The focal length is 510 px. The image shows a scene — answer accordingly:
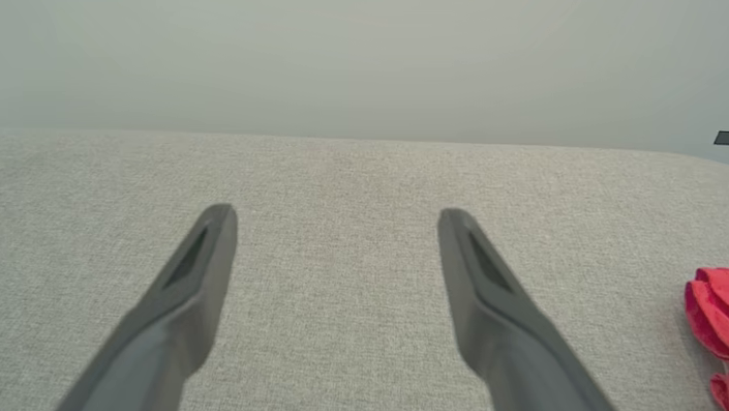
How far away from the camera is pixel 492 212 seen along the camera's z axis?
39.9cm

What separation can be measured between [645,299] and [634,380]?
67 mm

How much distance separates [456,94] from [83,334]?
539mm

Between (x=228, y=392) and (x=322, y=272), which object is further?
(x=322, y=272)

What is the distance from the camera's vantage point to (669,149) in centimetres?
70.9

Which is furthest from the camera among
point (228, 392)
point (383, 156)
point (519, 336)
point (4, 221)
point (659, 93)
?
point (659, 93)

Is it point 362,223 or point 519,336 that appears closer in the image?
point 519,336

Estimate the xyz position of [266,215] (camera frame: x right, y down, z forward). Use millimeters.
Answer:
(-75, 8, 383)

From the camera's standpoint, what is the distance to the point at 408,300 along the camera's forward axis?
1.053 ft

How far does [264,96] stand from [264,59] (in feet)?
0.185

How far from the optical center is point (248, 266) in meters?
0.336

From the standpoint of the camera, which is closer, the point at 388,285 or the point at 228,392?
the point at 228,392

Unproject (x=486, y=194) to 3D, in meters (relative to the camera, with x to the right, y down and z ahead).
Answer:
(0.098, -0.010, 0.423)

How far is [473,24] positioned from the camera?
62.6cm

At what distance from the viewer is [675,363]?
0.974 feet

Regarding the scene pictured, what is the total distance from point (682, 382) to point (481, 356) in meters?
0.260

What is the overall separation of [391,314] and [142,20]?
0.573 metres

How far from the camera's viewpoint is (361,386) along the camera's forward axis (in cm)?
27.3

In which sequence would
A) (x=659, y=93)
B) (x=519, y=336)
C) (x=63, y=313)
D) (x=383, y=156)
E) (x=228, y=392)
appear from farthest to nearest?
(x=659, y=93)
(x=383, y=156)
(x=63, y=313)
(x=228, y=392)
(x=519, y=336)

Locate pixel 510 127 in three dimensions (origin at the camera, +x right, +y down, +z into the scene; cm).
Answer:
(19.8, -10.7, 70.8)

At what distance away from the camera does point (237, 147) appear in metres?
0.484

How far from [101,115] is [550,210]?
26.81 inches

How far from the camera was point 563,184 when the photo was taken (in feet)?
1.449
